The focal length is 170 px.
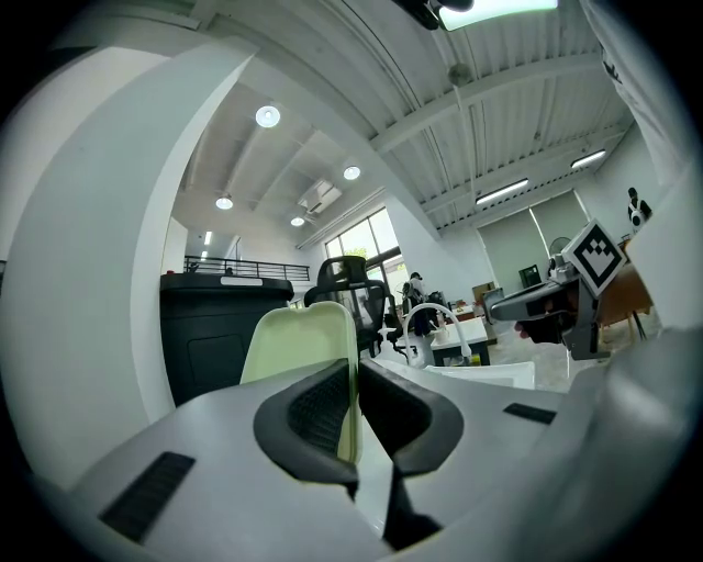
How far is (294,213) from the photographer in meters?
6.40

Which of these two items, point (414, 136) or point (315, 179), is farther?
point (315, 179)

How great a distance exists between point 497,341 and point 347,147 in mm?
3708

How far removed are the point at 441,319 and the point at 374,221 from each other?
5562 mm

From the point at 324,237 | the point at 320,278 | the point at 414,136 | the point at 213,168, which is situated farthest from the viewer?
the point at 324,237

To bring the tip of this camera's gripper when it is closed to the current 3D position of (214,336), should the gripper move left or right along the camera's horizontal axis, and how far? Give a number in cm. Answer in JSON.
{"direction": "left", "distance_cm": 39.1}

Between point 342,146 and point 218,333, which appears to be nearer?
point 218,333

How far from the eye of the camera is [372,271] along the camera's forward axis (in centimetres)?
623.4

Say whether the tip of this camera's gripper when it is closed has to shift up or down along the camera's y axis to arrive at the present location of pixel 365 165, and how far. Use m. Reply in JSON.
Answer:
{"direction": "up", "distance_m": 1.345}

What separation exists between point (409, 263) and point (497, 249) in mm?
2704

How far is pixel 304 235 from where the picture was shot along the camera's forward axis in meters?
7.35

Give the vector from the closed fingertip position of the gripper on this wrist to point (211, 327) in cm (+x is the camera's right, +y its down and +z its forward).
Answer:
(-40.1, 8.1, 26.4)

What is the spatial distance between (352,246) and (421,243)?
2.92 meters

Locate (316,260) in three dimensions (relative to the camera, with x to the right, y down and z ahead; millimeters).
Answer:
(-1616, -881, 7503)

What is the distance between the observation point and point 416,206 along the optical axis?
8.967 ft

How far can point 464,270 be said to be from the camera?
431.3 centimetres

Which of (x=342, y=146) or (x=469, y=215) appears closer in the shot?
(x=342, y=146)

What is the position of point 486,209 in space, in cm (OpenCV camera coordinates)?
(388.5, -205.9, 384.5)

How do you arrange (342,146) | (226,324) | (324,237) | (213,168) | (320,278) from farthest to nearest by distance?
1. (324,237)
2. (213,168)
3. (342,146)
4. (320,278)
5. (226,324)

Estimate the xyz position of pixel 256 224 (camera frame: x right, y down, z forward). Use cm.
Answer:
(-374.7, -217.7, 582.8)

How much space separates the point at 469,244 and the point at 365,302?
15.971 feet

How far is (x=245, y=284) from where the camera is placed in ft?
1.45

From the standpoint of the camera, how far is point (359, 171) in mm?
4714

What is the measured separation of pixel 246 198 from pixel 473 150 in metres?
6.71

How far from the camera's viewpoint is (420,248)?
16.413 feet

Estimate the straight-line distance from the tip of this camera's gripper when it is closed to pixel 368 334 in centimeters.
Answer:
90.8

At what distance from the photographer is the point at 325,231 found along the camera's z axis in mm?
6829
